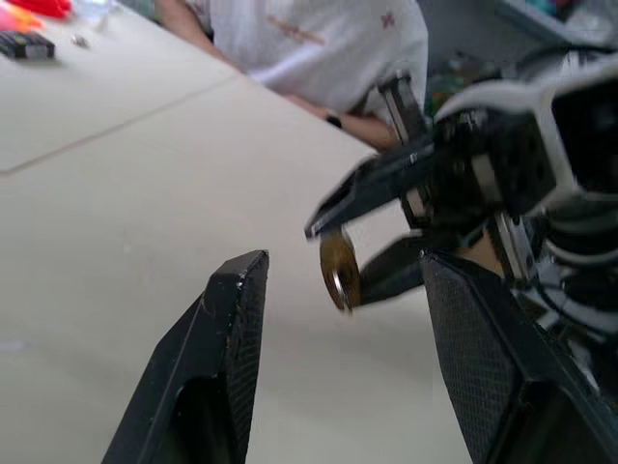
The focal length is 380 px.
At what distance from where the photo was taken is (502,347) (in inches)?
2.42

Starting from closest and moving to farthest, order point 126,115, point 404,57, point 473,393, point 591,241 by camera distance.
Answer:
point 473,393 → point 591,241 → point 126,115 → point 404,57

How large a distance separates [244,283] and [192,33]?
0.82 m

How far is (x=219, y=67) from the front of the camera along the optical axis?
65.3 cm

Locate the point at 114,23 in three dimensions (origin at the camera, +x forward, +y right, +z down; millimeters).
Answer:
(559, -288, -313)

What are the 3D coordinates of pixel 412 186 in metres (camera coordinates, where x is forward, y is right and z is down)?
(0.140, 0.038, -0.018)

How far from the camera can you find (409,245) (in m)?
0.16

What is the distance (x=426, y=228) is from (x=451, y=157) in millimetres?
32

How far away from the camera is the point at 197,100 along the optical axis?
494mm

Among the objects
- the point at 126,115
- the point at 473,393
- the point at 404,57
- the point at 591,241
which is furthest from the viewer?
the point at 404,57

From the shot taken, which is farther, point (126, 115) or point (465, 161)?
point (126, 115)

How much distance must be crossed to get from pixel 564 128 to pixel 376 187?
0.08 metres

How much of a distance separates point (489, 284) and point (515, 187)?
0.09m

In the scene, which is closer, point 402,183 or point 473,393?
point 473,393

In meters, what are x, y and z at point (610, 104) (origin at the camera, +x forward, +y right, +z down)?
(0.138, 0.111, -0.048)

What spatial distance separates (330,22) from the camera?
70.5cm

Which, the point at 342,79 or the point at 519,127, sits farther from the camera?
the point at 342,79

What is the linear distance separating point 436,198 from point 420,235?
0.062 feet

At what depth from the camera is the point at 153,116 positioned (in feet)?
1.36

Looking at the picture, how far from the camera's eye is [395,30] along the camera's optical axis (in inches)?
28.32

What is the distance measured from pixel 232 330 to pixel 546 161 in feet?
0.42

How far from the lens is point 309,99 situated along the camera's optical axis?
0.78 m

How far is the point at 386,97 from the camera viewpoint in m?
0.17
